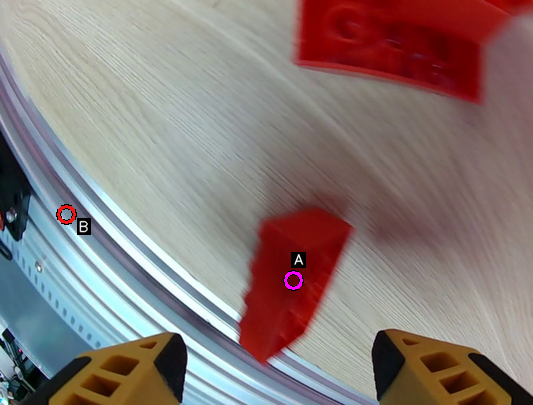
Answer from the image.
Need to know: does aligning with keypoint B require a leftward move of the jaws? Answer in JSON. {"result": true}
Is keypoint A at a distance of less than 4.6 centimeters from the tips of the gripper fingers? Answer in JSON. {"result": true}
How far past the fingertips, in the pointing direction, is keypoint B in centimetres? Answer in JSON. {"result_cm": 6.6}
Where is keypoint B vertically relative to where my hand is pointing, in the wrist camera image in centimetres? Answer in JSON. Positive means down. {"down_cm": -1.8}
